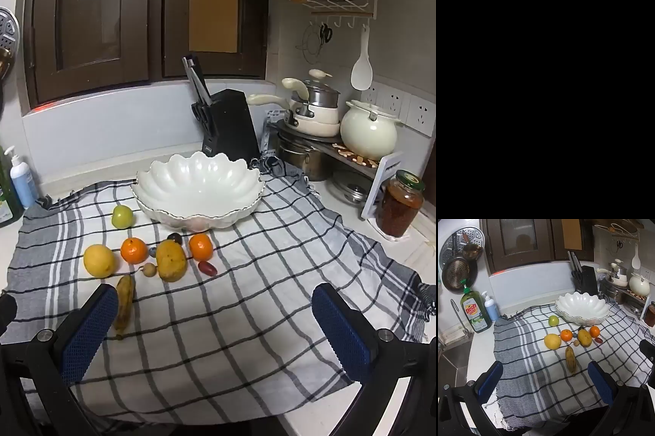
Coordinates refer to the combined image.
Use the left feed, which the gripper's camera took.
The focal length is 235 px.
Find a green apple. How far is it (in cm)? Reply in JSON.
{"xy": [122, 216], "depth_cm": 44.3}
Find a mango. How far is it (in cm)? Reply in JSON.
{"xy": [171, 260], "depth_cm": 36.0}
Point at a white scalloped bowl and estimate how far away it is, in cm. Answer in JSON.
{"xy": [198, 193], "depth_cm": 57.1}
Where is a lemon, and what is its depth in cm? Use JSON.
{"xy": [99, 260], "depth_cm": 33.7}
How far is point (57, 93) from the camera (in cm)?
47.9
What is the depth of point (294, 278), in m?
0.372
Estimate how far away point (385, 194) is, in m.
0.453
